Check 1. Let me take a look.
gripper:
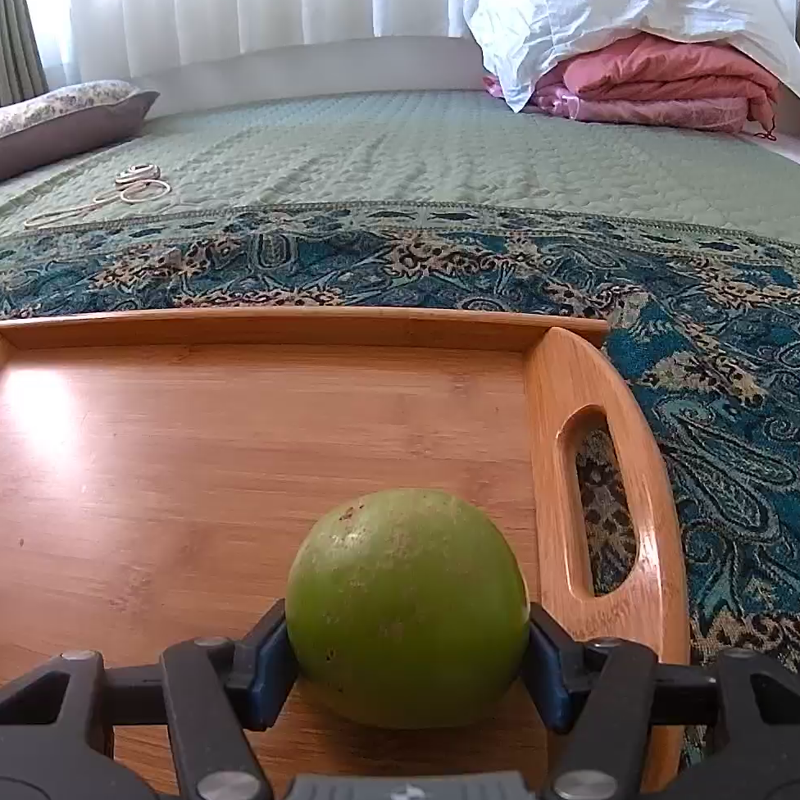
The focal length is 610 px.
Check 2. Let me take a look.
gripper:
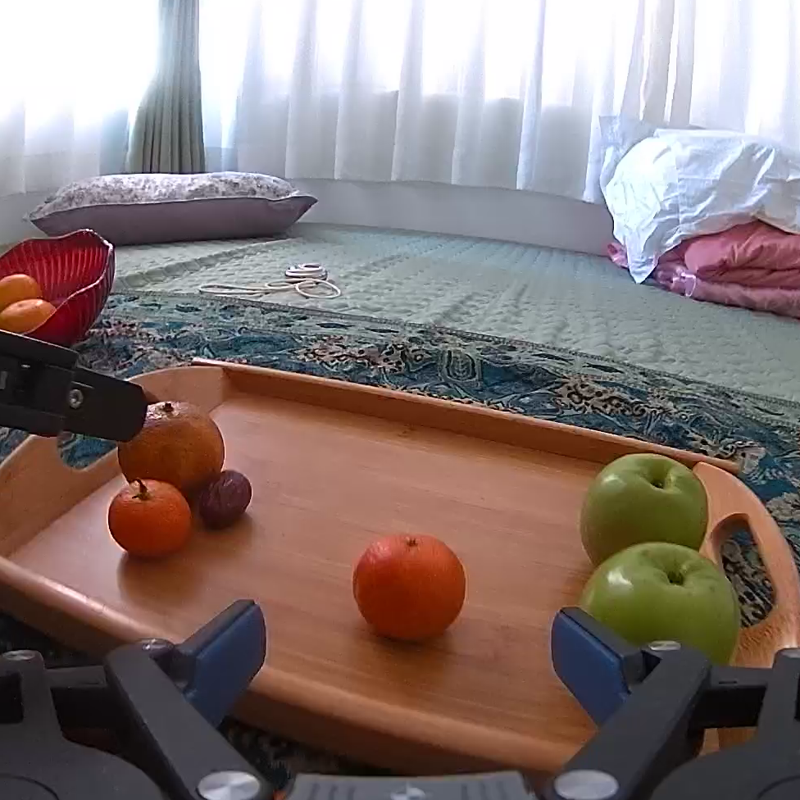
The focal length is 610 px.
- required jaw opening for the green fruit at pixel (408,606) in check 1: 1.8 inches
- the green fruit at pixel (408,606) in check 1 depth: 4.1 inches
